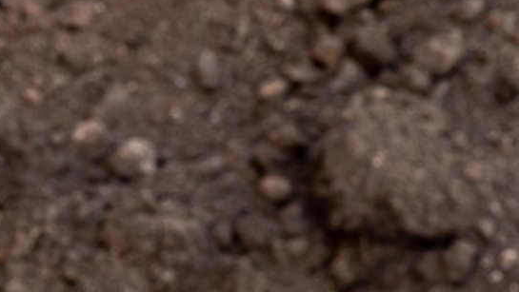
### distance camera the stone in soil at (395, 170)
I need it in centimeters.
The camera is 95.5 cm from the stone in soil at (395, 170).

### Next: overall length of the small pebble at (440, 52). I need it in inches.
Somewhere around 1.4 in.

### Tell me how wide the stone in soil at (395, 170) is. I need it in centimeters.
Best guess: 10.0 cm.

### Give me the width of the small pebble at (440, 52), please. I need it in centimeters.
Just about 2.5 cm.

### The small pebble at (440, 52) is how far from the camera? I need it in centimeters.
Maybe 101.8 cm.

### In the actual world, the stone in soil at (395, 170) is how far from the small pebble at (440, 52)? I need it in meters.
It comes to 0.112 m.

